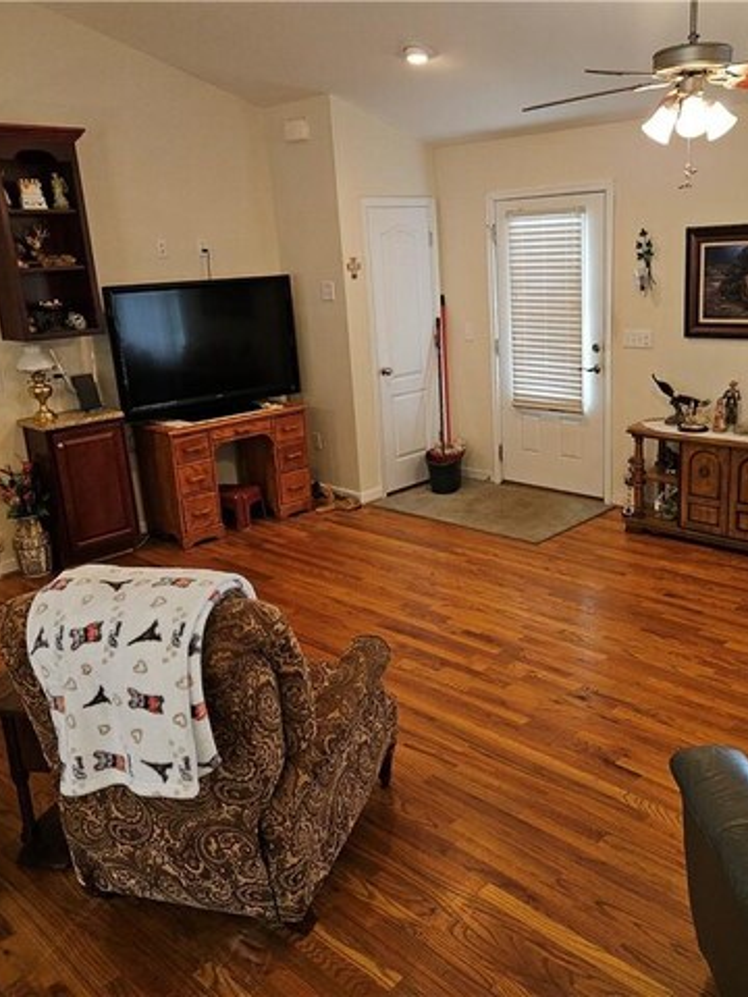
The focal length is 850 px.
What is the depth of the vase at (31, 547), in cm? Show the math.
Edges: (26, 516), (36, 578)
Actual size: about 37.0 cm
Apparent size = sqrt((36 - 26)^2 + (578 - 516)^2) = 63 px
Depth = focal length * actual size / apparent size = 850 * 37.0 / 63 = 499.2 cm
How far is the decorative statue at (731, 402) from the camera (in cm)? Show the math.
Edges: (732, 380), (727, 429)
Actual size: about 30.4 cm
Apparent size = sqrt((732 - 727)^2 + (429 - 380)^2) = 49 px
Depth = focal length * actual size / apparent size = 850 * 30.4 / 49 = 527.3 cm
